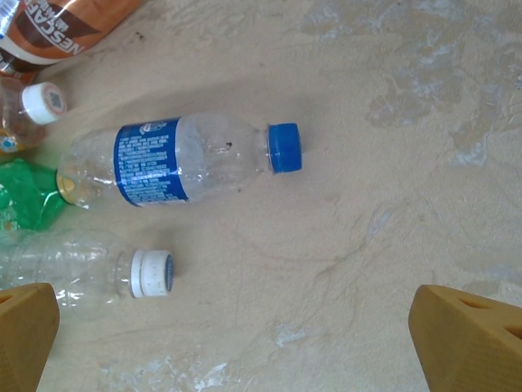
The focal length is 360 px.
Q1. Does nudging the green bottle at (13, 195) on its right side, as the camera sees it, move it farther or closer, relative to the blue-capped bottle at (195, 157)?
A1. farther

Q2. Always grabbing the rightmost remaining item in view, which of the green bottle at (13, 195) or the blue-capped bottle at (195, 157) gets picked second?
A2. the green bottle

